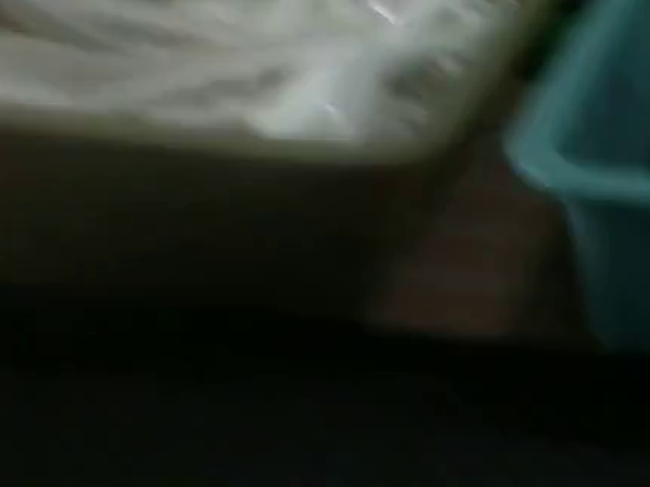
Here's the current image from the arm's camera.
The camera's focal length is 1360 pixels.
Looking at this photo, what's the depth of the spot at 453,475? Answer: 41.0 cm.
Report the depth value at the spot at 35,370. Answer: 48.1 cm.
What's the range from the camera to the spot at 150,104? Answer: 51.5 cm.
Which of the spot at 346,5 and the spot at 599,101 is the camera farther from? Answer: The spot at 346,5.
